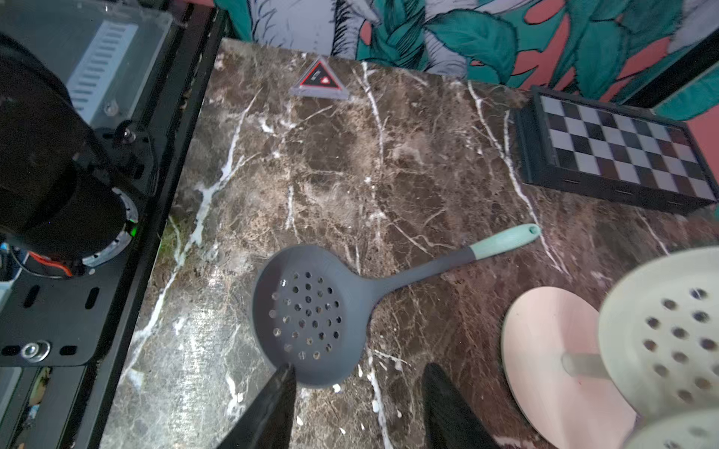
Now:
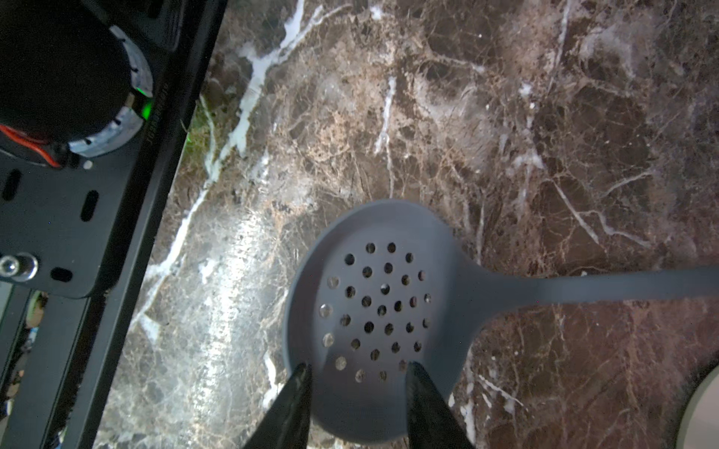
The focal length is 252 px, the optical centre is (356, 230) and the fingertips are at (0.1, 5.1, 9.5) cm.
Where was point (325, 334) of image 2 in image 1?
[275, 329]
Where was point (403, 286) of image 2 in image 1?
[319, 297]
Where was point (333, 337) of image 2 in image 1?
[280, 331]
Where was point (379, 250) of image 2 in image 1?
[300, 276]
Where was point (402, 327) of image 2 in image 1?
[323, 323]
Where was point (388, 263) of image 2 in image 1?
[307, 284]
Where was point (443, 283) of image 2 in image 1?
[343, 293]
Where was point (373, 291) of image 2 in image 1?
[302, 302]
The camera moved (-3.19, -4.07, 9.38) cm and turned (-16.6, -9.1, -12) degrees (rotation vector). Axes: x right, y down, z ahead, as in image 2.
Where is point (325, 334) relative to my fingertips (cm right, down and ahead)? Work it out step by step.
Same point in image 1: (275, 329)
Lens distortion: small
With the camera's turn undone = (275, 329) rotated by (16.6, 9.1, 12) degrees = (311, 237)
Disparity in y = 237 − 334 = -97 px
Pixels from centre = 237 − 230 = 7 px
Depth = (focal length × move down − pixels from centre × move ahead) / disparity = (252 × (-4.07) − 7 × 9.38) / (-97) = (-1025.64 − 65.66) / (-97) = -1091.3 / (-97) = 11.3 cm
Right of the camera ≈ -1.3 cm
Down from the camera ≈ 4.3 cm
From the fingertips = (right, down, depth) − fingertips = (-1.3, 4.3, 11.3) − (0.1, 5.1, 9.5) = (-1.4, -0.8, 1.8) cm
Between the fingers? no
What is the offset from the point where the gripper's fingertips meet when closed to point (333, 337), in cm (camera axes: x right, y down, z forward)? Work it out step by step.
Same point in image 1: (280, 331)
Lens distortion: small
With the camera's turn undone = (280, 331) rotated by (16.6, 9.1, 12) degrees = (315, 239)
Disparity in y = 239 − 337 = -98 px
Pixels from centre = 239 − 230 = 9 px
Depth = (focal length × move down − pixels from centre × move ahead) / disparity = (252 × (-4.07) − 9 × 9.38) / (-98) = (-1025.64 − 84.42) / (-98) = -1110.06 / (-98) = 11.3 cm
Right of the camera ≈ -1.0 cm
Down from the camera ≈ 4.5 cm
From the fingertips = (right, down, depth) − fingertips = (-1.0, 4.5, 11.3) − (0.1, 5.1, 9.5) = (-1.1, -0.6, 1.8) cm
Between the fingers? no
